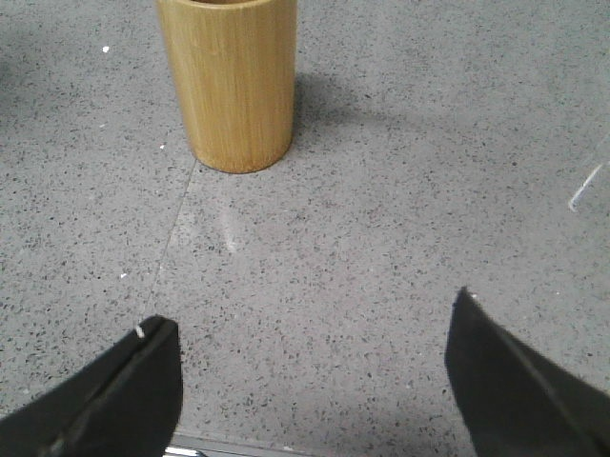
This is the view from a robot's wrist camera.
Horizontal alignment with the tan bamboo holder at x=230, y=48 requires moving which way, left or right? left
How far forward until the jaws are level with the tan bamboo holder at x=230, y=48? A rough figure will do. 17 cm
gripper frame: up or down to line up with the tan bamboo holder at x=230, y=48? up
